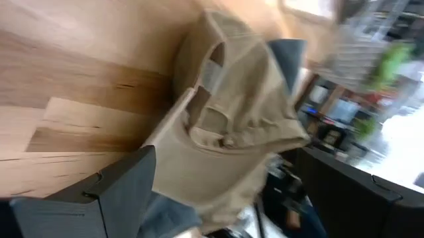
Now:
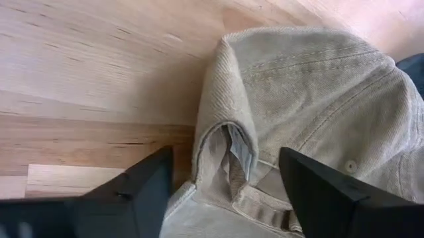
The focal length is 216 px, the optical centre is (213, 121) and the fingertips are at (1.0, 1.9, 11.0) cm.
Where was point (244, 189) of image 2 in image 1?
[193, 128]
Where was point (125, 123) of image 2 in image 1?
[126, 67]
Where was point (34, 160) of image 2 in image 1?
[57, 93]
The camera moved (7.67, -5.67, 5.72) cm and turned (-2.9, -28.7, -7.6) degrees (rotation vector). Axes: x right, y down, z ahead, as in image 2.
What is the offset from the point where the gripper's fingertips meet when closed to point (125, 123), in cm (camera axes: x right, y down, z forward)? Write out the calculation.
Same point in image 1: (126, 67)
Lens distortion: small
Corrected for the turn = (126, 67) rotated by (2.9, 28.7, 7.6) degrees = (246, 55)
Disparity in x = 246 − 125 = 121 px
Pixels from centre = 246 − 213 = 33 px
Depth = (focal length × move right − pixels from centre × move ahead) / disparity = (216 × 7.67 − 33 × 5.72) / 121 = (1656.72 − 188.76) / 121 = 1467.96 / 121 = 12.1 cm
Right of the camera = (x − centre x) × depth / focal length = (125 − 213) × 12.1 / 216 = -4.9 cm
Down from the camera = (y − centre y) × depth / focal length = (123 − 121) × 12.1 / 216 = 0.1 cm
Offset = (right, down, depth) − fingertips = (-4.9, 0.1, 12.1) − (1.0, 1.9, 11.0) = (-5.9, -1.8, 1.1) cm
Between the fingers? no
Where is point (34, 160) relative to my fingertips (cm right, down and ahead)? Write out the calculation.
Same point in image 1: (57, 93)
Lens distortion: small
Corrected for the turn = (57, 93) rotated by (2.9, 28.7, 7.6) degrees = (190, 77)
Disparity in x = 190 − 34 = 156 px
Pixels from centre = 190 − 213 = -23 px
Depth = (focal length × move right − pixels from centre × move ahead) / disparity = (216 × 7.67 − (-23) × 5.72) / 156 = (1656.72 − (-131.56)) / 156 = 1788.28 / 156 = 11.5 cm
Right of the camera ≈ -9.7 cm
Down from the camera ≈ 2.1 cm
Offset = (right, down, depth) − fingertips = (-9.7, 2.1, 11.5) − (1.0, 1.9, 11.0) = (-10.7, 0.2, 0.5) cm
Between the fingers? no
